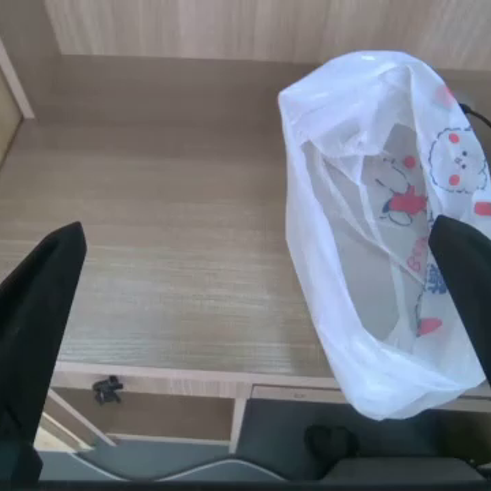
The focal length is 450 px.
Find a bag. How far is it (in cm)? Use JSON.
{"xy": [393, 246], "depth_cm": 46.6}
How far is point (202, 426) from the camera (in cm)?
91.7
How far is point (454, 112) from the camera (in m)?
0.422
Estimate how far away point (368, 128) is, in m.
0.509
